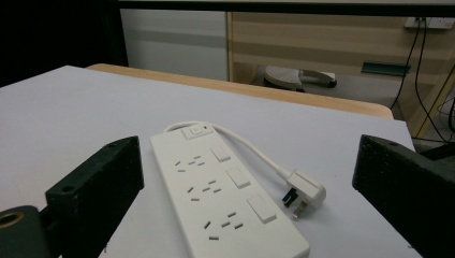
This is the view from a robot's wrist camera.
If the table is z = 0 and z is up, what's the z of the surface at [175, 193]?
Its height is 2.4 cm.
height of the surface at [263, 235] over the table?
Its height is 2.4 cm.
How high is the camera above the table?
The camera is at 20.0 cm.
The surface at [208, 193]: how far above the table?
Its height is 2.4 cm.
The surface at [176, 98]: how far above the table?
Its height is 0.0 cm.
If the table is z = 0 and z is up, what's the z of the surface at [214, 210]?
It's 2.4 cm up.
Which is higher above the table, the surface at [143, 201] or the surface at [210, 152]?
The surface at [210, 152] is higher.
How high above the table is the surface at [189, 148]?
Its height is 2.4 cm.
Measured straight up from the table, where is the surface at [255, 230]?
Its height is 2.4 cm.
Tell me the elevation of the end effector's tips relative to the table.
I'd estimate 13.3 cm.
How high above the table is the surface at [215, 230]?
Its height is 2.4 cm.
